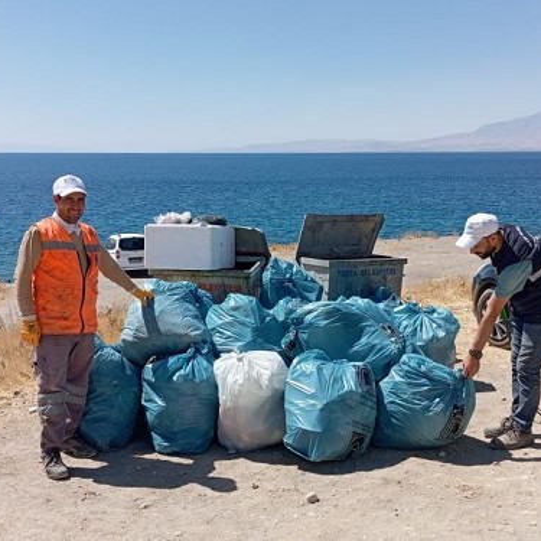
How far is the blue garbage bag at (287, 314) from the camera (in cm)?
602.5
